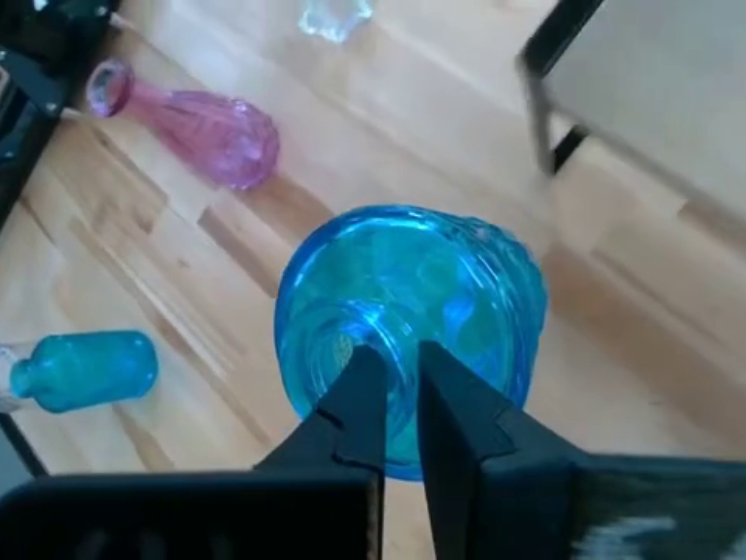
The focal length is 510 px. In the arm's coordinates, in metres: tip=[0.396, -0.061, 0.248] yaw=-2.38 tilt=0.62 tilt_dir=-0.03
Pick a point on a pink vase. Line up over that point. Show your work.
Pink vase: at (210, 126)
Spot straight below the gripper: (538, 330)
Offset right in the image ≈ -0.216 m
Offset up in the image ≈ 0.149 m
Image right, in the arm's axes = (cos(yaw), sin(yaw)) = (cos(-2.38), sin(-2.38)) = (-0.724, -0.690)
Image up, in the arm's axes = (-sin(yaw), cos(yaw)) = (0.690, -0.724)
Move = offset right × image right + offset up × image up = -0.216 × (-0.724, -0.690) + 0.149 × (0.690, -0.724) = (0.259, 0.041) m
Target = tip + move = (0.396, -0.061) + (0.259, 0.041) = (0.655, -0.020) m
Length of the move = √(0.259² + 0.041²) = 0.262 m
Lined up already (within 0.02 m)? 0.262 ≥ 0.02, so no
